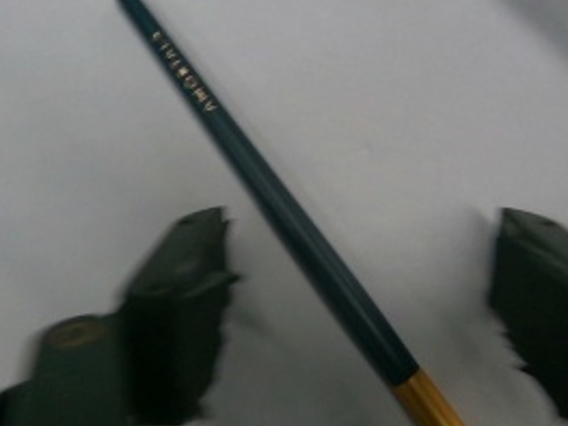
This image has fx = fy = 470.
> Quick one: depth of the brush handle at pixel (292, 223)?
0.107 m
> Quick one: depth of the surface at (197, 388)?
0.072 m
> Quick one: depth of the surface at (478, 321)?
0.104 m
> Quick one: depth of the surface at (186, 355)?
0.067 m
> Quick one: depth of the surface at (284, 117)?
0.113 m
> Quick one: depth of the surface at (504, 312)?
0.084 m
